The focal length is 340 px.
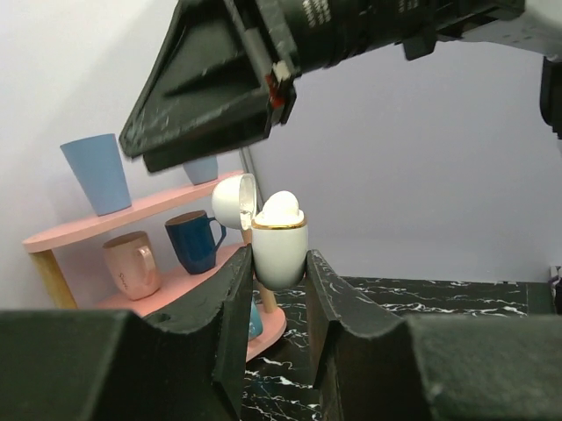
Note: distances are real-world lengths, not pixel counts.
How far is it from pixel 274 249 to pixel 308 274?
0.02m

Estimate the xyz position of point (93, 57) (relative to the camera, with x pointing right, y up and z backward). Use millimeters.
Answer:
(-393, 326, -706)

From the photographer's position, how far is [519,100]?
0.66m

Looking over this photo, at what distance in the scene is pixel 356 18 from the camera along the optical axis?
0.20 meters

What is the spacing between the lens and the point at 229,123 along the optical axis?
0.594 ft

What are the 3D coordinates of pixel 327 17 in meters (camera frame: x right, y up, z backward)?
(0.025, 0.110, -0.191)

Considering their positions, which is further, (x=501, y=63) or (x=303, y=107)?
(x=303, y=107)

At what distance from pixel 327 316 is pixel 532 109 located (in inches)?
30.52

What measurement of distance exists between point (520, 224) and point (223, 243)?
2.393 ft

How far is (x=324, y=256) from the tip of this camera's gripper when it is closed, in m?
0.89

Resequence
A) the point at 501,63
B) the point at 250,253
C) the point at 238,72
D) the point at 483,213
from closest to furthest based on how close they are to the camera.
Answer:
the point at 250,253 < the point at 238,72 < the point at 501,63 < the point at 483,213

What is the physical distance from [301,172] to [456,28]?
2.359 feet

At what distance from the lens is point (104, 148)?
561mm

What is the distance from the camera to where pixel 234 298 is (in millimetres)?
89

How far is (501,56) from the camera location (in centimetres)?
64.2

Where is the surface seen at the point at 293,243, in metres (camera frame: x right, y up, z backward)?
(0.004, -0.011, -0.130)

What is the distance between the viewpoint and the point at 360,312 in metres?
0.08

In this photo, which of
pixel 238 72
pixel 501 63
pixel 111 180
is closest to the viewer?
pixel 238 72

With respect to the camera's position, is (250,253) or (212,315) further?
(250,253)

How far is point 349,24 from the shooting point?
19.7 cm

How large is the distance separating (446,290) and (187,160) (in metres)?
0.70

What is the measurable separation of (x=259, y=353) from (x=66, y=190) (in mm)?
491

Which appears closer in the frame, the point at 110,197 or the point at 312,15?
the point at 312,15

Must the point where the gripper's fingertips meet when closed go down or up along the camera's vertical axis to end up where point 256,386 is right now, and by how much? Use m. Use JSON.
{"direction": "down", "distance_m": 0.291}

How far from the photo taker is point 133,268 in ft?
1.94

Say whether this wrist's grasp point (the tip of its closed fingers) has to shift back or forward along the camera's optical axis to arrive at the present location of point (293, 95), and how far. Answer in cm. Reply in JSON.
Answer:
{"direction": "forward", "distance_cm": 4.4}

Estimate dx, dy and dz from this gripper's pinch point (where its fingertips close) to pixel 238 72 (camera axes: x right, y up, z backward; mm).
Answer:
(-21, 93, -29)
